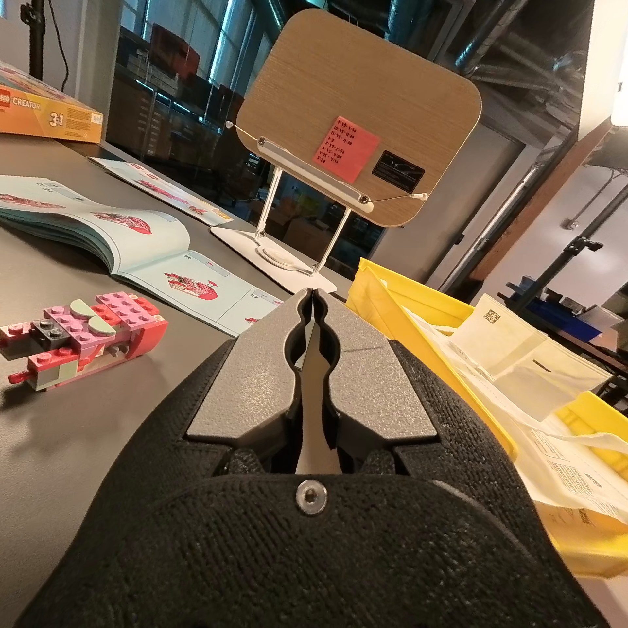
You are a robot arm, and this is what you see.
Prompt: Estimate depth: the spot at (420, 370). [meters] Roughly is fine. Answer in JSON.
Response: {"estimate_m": 0.08}

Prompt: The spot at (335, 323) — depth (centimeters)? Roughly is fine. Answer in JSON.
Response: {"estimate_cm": 11}

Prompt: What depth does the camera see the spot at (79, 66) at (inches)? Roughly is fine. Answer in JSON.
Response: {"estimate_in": 94}

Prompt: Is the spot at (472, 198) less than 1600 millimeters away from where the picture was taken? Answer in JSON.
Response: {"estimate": false}

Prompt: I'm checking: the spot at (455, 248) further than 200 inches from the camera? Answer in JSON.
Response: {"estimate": false}

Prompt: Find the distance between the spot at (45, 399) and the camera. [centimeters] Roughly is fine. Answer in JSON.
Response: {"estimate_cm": 14}

